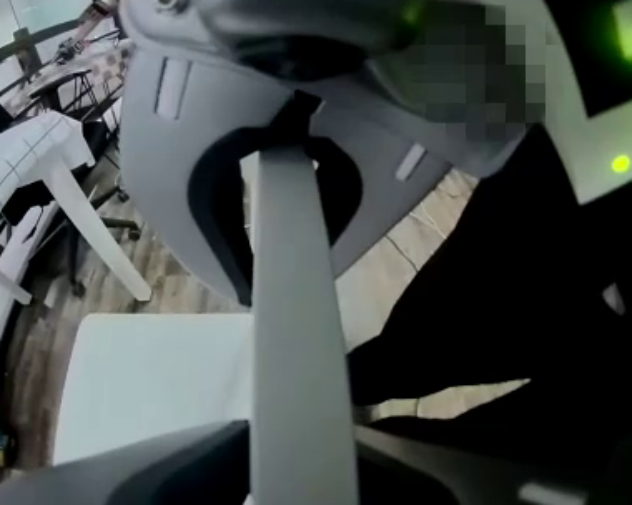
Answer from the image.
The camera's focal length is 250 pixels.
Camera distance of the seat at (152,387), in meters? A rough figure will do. Estimated at 0.34 m.
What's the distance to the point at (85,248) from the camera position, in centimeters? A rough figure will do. I'd say 95 cm.
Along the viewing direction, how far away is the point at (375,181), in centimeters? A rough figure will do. Around 8 cm.
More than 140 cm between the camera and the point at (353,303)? Nope.
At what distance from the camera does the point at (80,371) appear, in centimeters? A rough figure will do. Roughly 32 cm.
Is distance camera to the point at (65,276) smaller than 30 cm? Nope.
